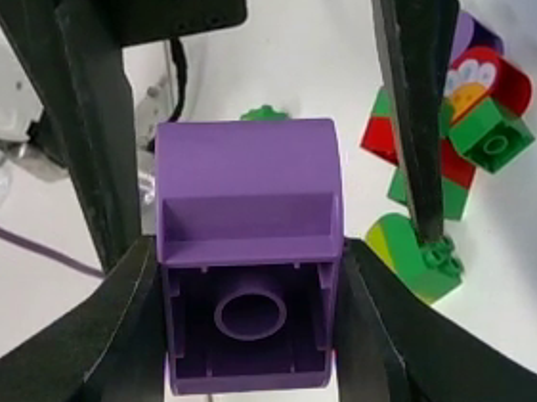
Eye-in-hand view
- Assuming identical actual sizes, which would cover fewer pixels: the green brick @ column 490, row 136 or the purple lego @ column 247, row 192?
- the green brick
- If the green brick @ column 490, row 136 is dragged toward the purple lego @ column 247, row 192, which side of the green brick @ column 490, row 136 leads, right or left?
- left
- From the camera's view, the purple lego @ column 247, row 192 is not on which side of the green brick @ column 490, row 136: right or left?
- right
